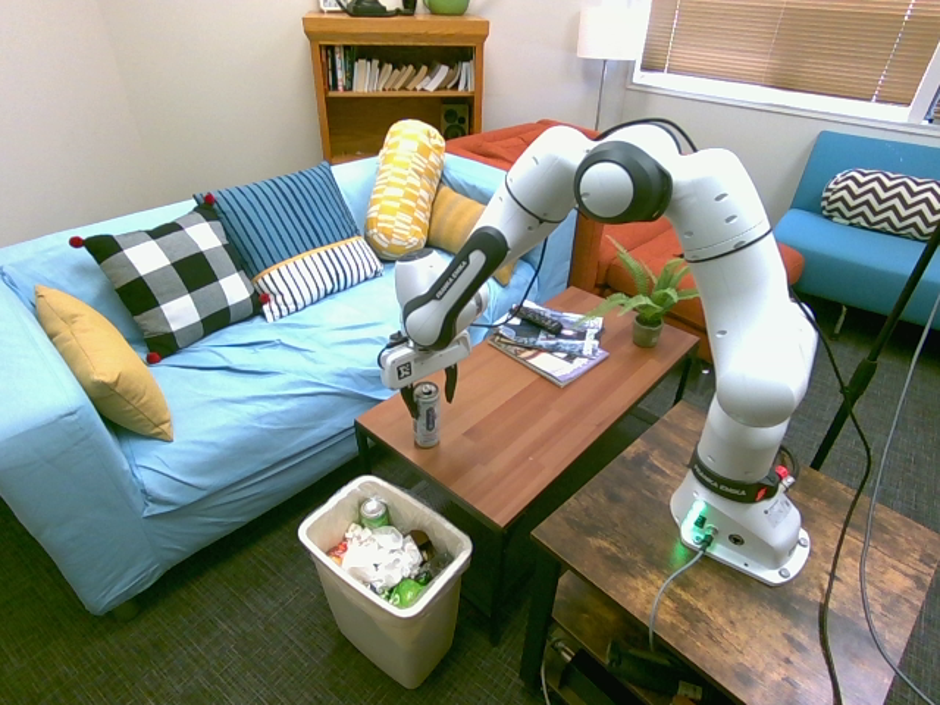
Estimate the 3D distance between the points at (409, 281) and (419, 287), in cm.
2.1
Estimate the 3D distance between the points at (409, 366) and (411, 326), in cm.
17.6
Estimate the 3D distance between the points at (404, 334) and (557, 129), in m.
0.480
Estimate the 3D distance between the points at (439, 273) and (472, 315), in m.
0.097
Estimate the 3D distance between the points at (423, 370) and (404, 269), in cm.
22.0
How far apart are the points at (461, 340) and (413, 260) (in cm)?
22.3
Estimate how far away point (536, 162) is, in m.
0.818
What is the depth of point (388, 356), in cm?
111.1
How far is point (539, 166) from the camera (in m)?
0.815
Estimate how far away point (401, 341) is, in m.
1.119
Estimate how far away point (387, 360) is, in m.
1.110
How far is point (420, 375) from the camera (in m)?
1.163
